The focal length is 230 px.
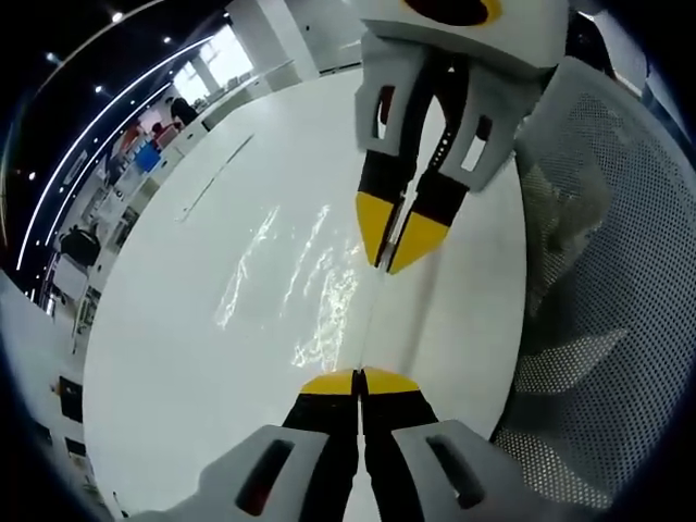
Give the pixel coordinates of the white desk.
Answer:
(163, 359)

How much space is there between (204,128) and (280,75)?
1.723 m

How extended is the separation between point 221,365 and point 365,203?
216 millimetres

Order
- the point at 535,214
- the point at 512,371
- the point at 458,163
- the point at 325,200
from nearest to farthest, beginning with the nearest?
the point at 458,163 → the point at 512,371 → the point at 535,214 → the point at 325,200

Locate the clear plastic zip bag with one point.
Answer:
(300, 288)

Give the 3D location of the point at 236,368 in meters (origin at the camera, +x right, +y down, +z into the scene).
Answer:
(-0.116, 0.107, 0.190)

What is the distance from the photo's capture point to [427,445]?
49 mm

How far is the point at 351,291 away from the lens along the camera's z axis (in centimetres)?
19.8

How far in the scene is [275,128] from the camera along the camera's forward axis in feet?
1.580

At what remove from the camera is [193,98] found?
2.998 m

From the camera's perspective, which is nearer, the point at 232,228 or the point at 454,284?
the point at 454,284

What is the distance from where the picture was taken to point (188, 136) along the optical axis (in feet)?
5.597

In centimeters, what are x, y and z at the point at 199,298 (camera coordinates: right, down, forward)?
(-20.6, 5.0, 25.6)

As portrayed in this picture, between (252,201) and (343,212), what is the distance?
0.166 metres

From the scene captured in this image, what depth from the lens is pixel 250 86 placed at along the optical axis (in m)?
2.199

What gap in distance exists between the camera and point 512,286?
0.508 feet

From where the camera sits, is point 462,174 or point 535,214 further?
point 535,214

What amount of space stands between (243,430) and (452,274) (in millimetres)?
239

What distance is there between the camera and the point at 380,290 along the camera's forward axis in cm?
19.1
